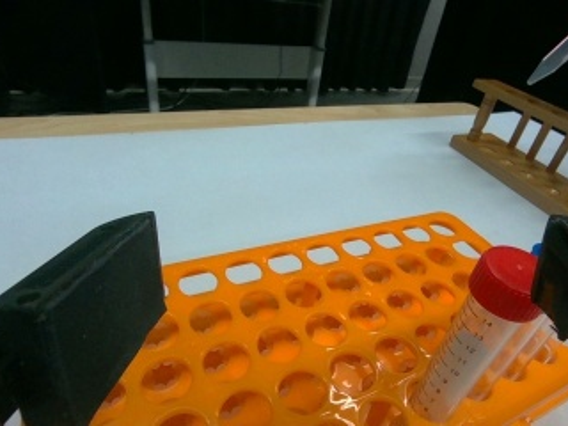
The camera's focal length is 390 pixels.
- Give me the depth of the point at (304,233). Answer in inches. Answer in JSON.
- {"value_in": 12}
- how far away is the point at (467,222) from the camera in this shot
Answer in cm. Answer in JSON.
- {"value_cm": 34}
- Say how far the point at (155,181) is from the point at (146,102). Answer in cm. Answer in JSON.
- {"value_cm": 188}
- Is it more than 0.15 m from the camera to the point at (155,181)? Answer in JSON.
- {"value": true}
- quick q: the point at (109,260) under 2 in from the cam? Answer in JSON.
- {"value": false}
